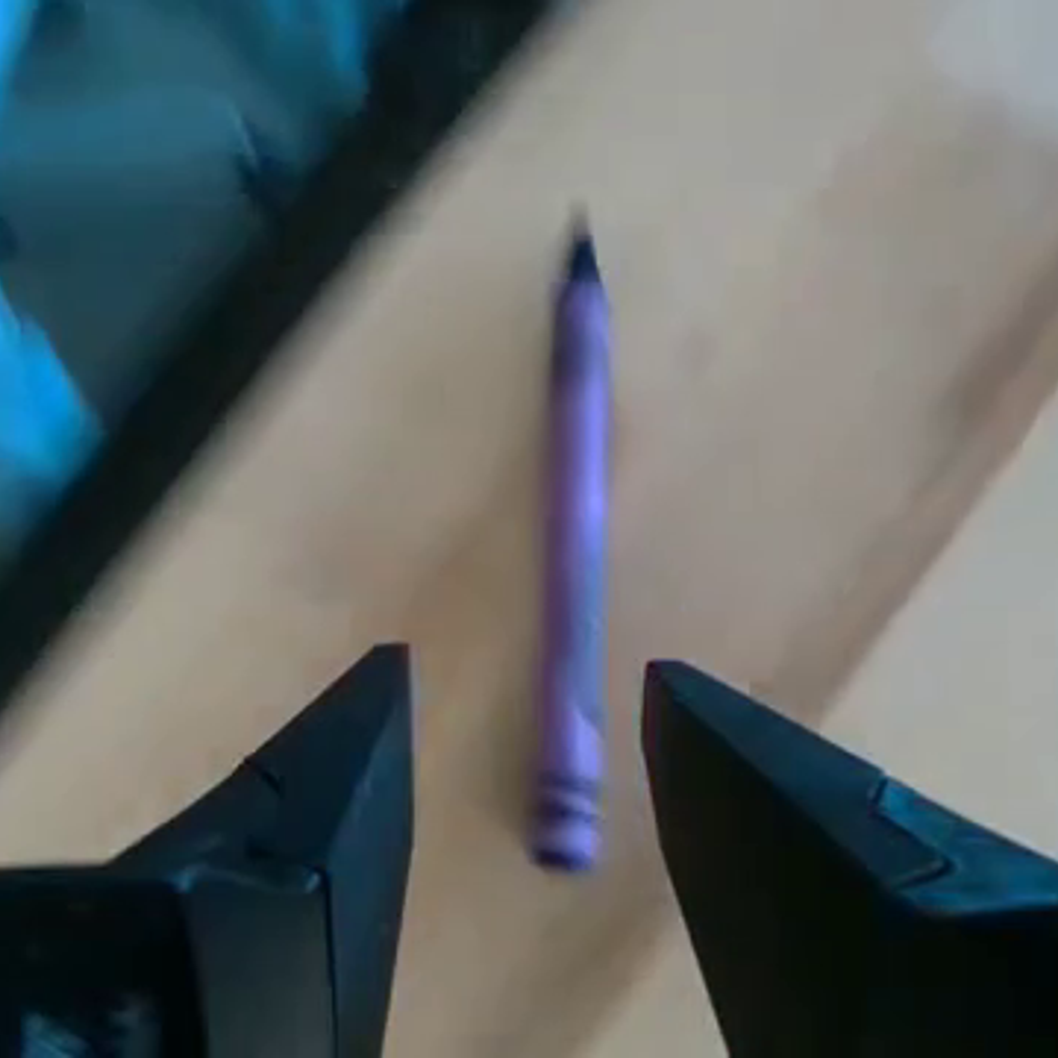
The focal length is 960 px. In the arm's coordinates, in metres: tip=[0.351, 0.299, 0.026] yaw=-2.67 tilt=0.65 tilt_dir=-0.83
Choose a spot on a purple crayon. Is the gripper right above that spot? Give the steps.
Purple crayon: at (571, 762)
Spot straight below the gripper: (576, 709)
Error right in the picture: about -0.001 m
Error up in the picture: about -0.008 m
Picture right, in the arm's axes = (cos(yaw), sin(yaw)) = (cos(-2.67), sin(-2.67)) = (-0.891, -0.454)
Picture up, in the arm's axes = (-sin(yaw), cos(yaw)) = (0.454, -0.891)
Move = error right * picture right + error up * picture up = -0.001 * (-0.891, -0.454) + (-0.008) * (0.454, -0.891) = (-0.003, 0.008) m
New position = tip + move = (0.351, 0.299) + (-0.003, 0.008) = (0.348, 0.307) m
Distance to move = sqrt((-0.003)^2 + 0.008^2) = 0.009 m
Lined up (within 0.02 m)? 0.009 < 0.02, so yes
